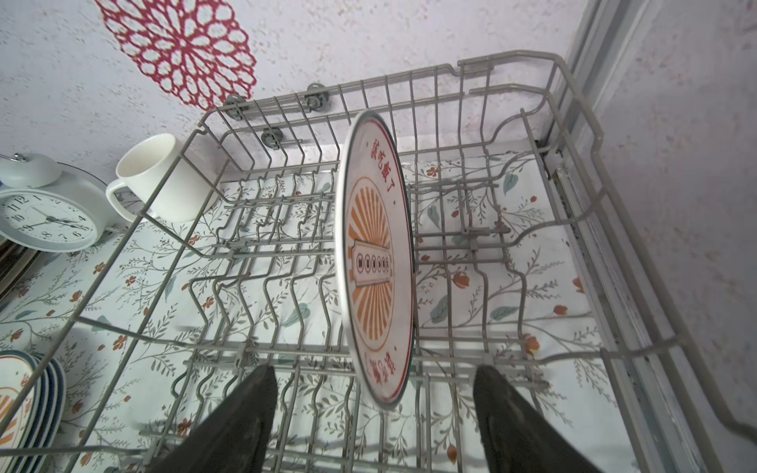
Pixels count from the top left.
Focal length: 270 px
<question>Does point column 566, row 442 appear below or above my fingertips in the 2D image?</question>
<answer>Below.</answer>
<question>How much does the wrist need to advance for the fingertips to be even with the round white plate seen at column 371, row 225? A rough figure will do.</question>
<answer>10 centimetres.</answer>
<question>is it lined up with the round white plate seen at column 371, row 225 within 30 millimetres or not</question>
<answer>Yes.</answer>
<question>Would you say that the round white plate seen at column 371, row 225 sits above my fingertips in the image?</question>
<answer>Yes.</answer>
